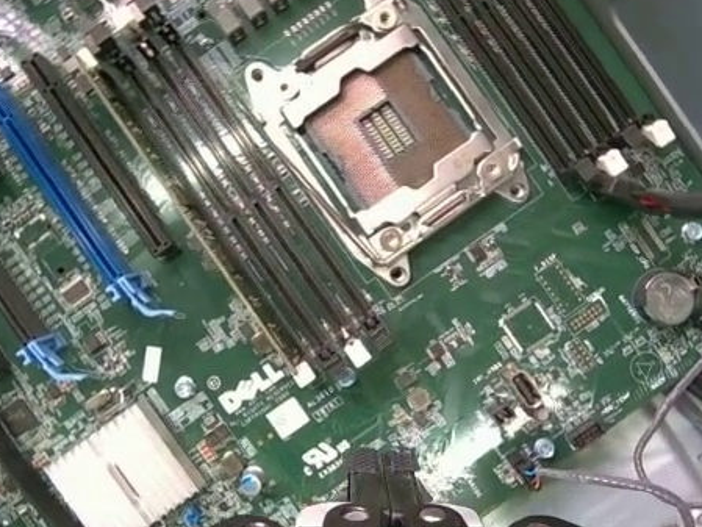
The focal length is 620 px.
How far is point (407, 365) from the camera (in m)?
0.24
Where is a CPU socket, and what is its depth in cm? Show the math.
Location: (391, 139)
Edges: (321, 40), (450, 221)
Apparent size = sqrt((450 - 321)^2 + (221 - 40)^2) = 222 px
Actual size: about 8.4 cm
Distance = focal length * actual size / apparent size = 620 * 8.4 / 222 = 23.5 cm
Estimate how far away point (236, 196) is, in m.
0.24
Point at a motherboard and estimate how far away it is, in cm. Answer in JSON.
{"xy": [229, 210], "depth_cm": 23.6}
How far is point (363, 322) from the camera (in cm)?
22.8
